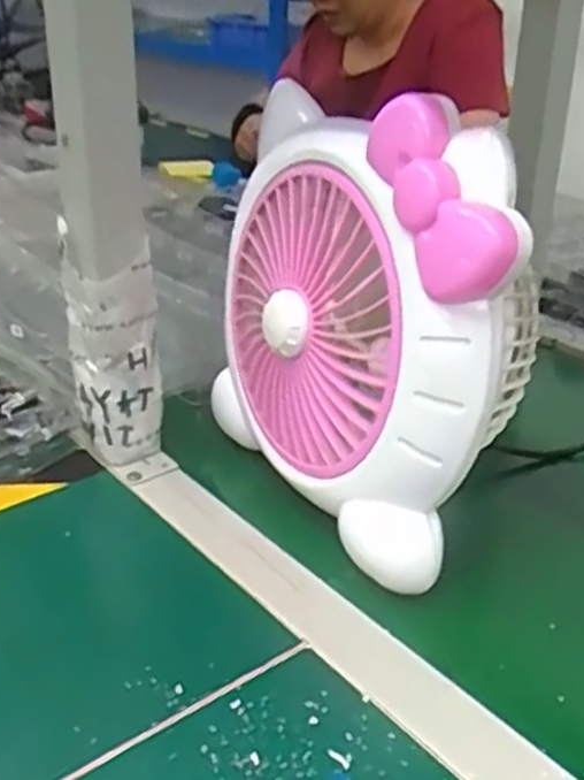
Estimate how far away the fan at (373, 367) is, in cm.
52.7
